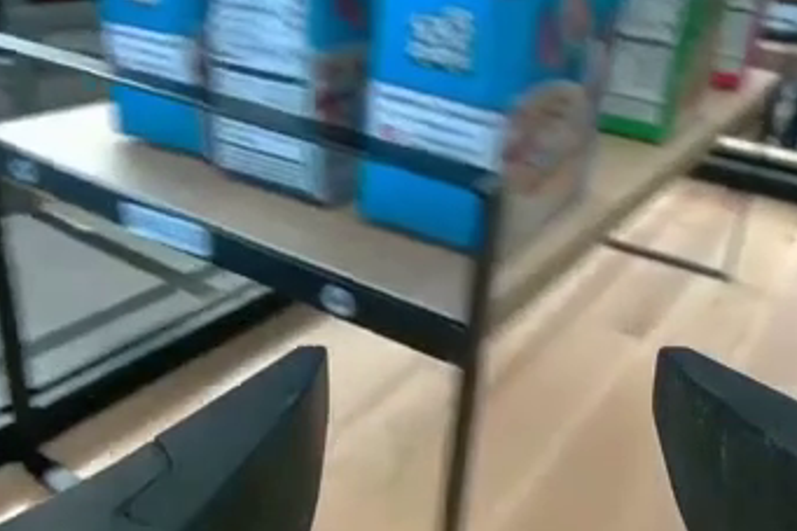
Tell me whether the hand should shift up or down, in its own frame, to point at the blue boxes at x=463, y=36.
Up.
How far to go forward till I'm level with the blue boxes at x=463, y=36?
3.1 in.
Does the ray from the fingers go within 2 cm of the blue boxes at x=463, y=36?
No.
